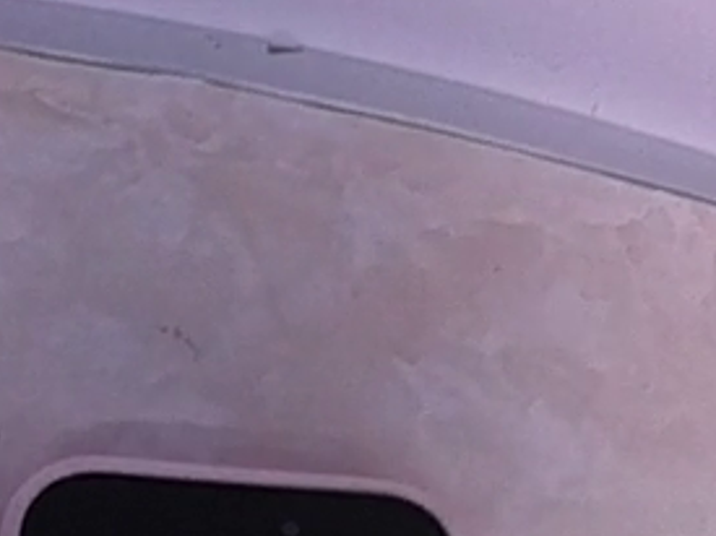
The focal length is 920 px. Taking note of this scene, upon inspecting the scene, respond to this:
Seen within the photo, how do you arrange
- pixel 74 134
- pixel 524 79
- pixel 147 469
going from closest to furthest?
pixel 147 469
pixel 74 134
pixel 524 79

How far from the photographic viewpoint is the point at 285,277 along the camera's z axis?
183mm

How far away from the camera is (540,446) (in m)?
0.18

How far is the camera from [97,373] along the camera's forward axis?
0.519 feet

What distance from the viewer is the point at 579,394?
19.0 cm

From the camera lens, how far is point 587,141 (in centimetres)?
26.8

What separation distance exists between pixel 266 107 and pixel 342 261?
0.147ft

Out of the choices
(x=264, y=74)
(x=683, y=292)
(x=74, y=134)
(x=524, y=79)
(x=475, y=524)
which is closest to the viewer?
(x=475, y=524)

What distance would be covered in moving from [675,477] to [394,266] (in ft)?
0.25

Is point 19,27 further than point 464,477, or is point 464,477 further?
point 19,27

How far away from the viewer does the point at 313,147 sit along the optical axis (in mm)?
207

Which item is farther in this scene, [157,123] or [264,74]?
[264,74]

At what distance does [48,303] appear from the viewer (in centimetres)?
16.3

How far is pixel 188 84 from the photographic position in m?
0.21

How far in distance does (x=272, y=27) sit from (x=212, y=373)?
0.12 metres

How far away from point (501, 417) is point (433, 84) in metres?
0.12

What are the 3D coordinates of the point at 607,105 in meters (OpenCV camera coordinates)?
(0.078, -0.051, 0.276)

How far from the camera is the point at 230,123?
204 mm

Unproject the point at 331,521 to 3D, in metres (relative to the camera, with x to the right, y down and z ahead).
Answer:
(-0.004, 0.040, 0.141)

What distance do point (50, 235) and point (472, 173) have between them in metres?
0.10

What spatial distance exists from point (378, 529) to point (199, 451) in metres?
0.04

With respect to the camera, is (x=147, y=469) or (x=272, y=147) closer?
(x=147, y=469)

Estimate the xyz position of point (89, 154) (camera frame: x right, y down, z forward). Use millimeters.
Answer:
(-56, -24, 187)
